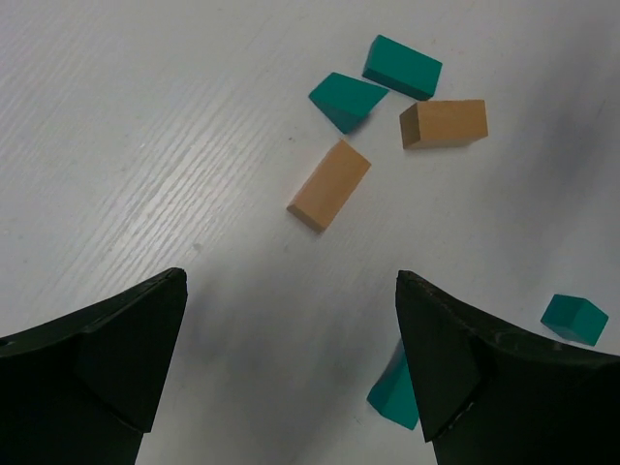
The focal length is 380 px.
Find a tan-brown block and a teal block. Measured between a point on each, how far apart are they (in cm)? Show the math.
Tan-brown block: pixel (336, 176), depth ≈ 22.5 cm
Teal block: pixel (394, 65), depth ≈ 24.8 cm
Offset across the image ≈ 8.7 cm
Depth offset = 24.8 - 22.5 = 2.3 cm
Total distance = √(offset across the image² + depth offset²) = √(8.7² + 2.3²) = 9.0 cm
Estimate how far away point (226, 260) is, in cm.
23.5
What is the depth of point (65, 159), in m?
0.217
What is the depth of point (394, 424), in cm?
25.5
